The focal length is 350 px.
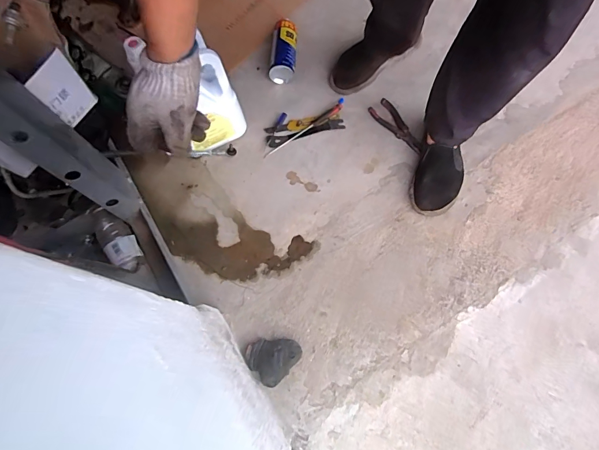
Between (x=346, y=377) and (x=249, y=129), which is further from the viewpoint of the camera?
(x=249, y=129)

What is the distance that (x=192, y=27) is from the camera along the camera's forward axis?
391 millimetres

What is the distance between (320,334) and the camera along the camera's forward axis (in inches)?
28.23

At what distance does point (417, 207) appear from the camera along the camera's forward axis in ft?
2.507

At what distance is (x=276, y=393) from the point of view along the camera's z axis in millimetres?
683

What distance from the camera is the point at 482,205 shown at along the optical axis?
30.39 inches

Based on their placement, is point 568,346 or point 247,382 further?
point 568,346

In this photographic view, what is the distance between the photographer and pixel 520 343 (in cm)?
69.7

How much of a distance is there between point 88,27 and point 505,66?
1.062 m

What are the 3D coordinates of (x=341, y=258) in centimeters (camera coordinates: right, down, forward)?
(9.3, 7.4, 77.2)

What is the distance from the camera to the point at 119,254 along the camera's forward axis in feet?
2.511

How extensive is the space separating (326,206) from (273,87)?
1.208 feet

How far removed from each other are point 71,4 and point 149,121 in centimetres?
91.7

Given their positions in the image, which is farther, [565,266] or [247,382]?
[565,266]

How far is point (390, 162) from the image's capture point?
0.831 meters

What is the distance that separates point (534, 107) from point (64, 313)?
3.589ft

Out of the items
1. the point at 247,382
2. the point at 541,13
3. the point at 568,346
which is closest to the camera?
the point at 541,13

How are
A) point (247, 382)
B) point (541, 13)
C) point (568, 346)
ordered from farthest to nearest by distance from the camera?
1. point (568, 346)
2. point (247, 382)
3. point (541, 13)

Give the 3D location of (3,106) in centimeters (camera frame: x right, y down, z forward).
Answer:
(-41.5, -16.6, 52.4)

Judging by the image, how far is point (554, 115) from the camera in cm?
82.9

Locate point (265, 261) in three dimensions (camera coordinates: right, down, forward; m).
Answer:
(-0.073, 0.080, 0.786)

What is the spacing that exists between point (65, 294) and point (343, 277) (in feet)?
1.685

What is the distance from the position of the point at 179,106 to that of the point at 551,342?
2.649ft
